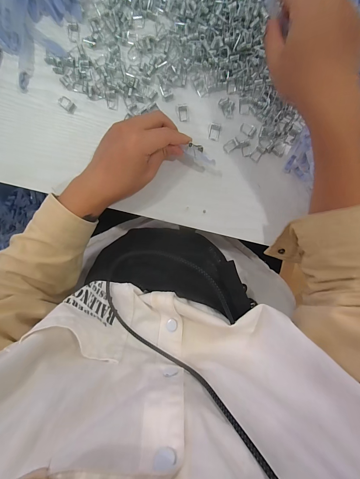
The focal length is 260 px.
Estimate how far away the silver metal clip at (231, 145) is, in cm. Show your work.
Edges: (223, 150), (238, 140)
True size ~ 2.6 cm
Apparent size = sqrt((238 - 223)**2 + (150 - 140)**2) = 18 px
Depth = focal length * true size / apparent size = 260 * 2.6 / 18 = 37.6 cm
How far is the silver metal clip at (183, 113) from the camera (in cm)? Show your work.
Edges: (182, 104), (184, 122)
True size ~ 2.6 cm
Apparent size = sqrt((184 - 182)**2 + (122 - 104)**2) = 18 px
Depth = focal length * true size / apparent size = 260 * 2.6 / 18 = 37.6 cm
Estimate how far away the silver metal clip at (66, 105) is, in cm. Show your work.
Edges: (59, 97), (74, 111)
True size ~ 2.9 cm
Apparent size = sqrt((74 - 59)**2 + (111 - 97)**2) = 21 px
Depth = focal length * true size / apparent size = 260 * 2.9 / 21 = 35.9 cm
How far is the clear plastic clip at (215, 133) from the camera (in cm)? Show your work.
Edges: (216, 123), (212, 140)
True size ~ 2.6 cm
Apparent size = sqrt((216 - 212)**2 + (140 - 123)**2) = 17 px
Depth = focal length * true size / apparent size = 260 * 2.6 / 17 = 39.8 cm
